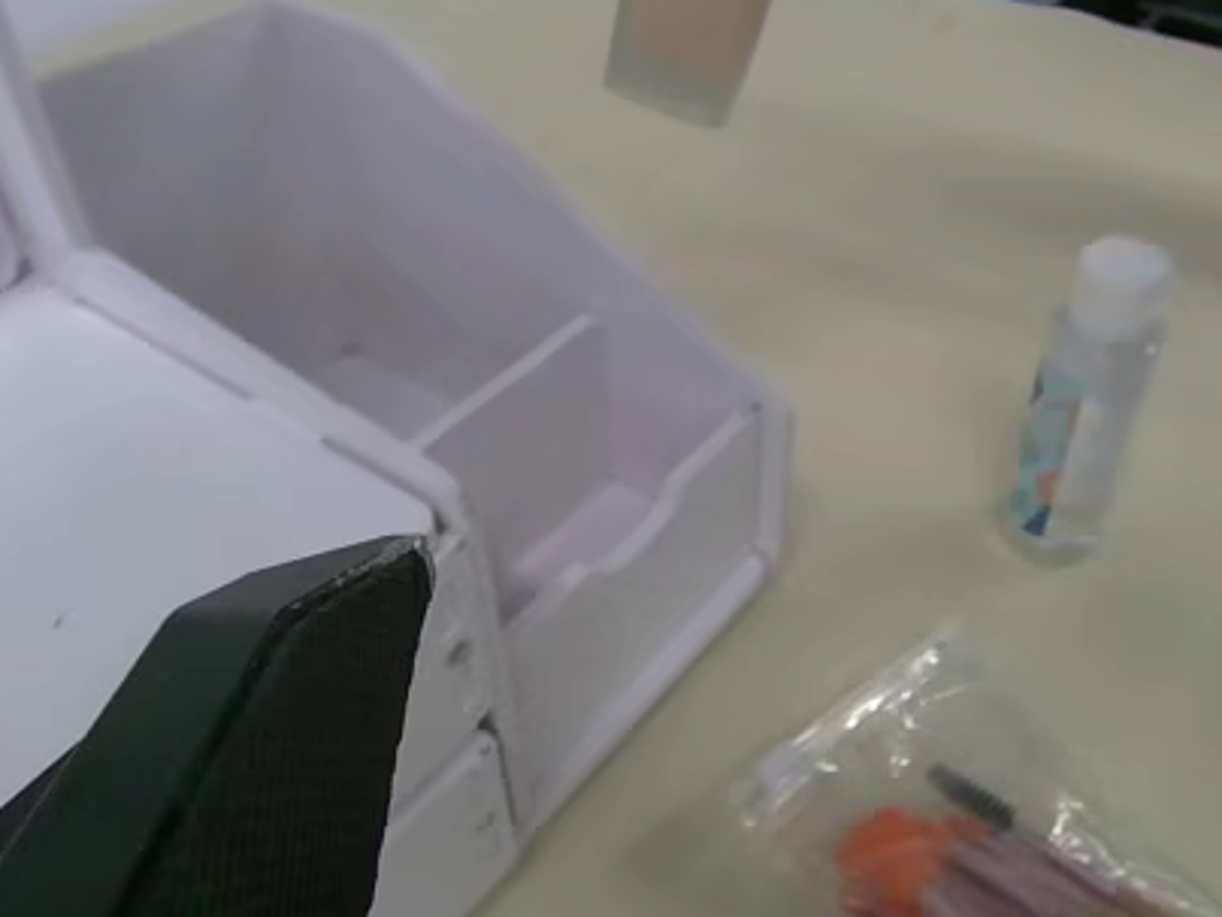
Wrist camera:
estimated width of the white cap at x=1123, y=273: 2 centimeters
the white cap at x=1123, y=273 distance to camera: 32 centimeters
